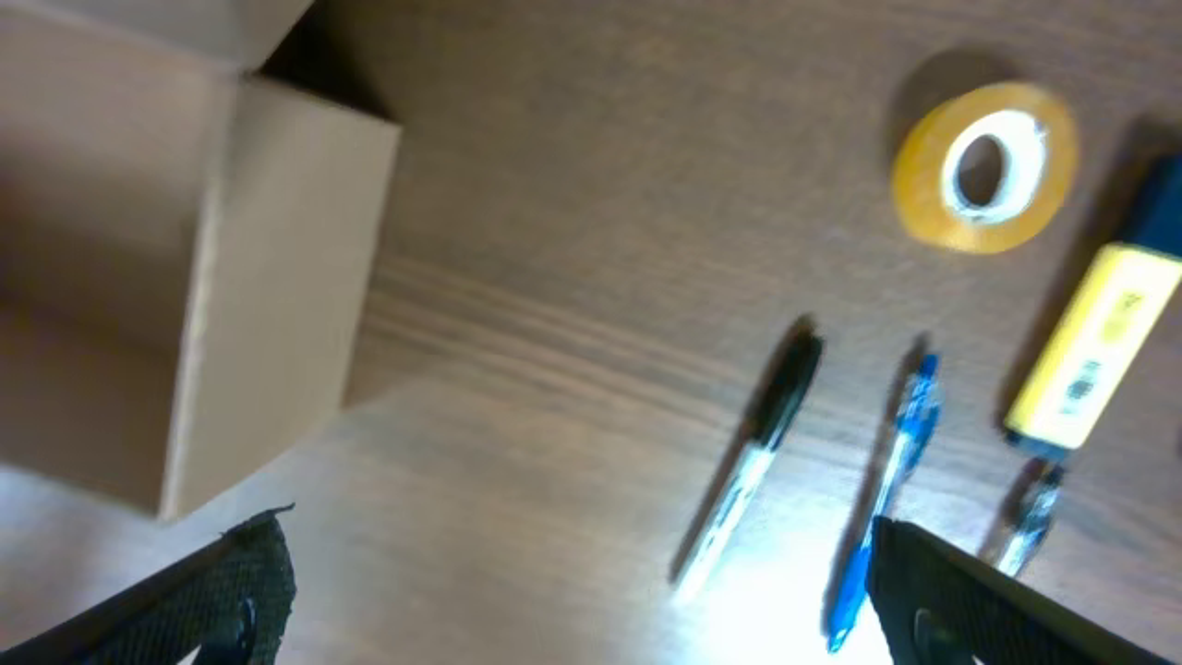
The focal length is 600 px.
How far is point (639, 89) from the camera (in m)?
0.234
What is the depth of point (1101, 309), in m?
0.216
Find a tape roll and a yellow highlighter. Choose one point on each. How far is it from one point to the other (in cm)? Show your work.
Tape roll: at (1007, 111), depth ≈ 20.2 cm
Yellow highlighter: at (1134, 274), depth ≈ 21.2 cm
Gap across the image ≈ 7.5 cm
Depth gap = 21.2 - 20.2 = 1.0 cm
Total distance = √(gap across the image² + depth gap²) = √(7.5² + 1.0²) = 7.6 cm
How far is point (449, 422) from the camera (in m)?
0.275
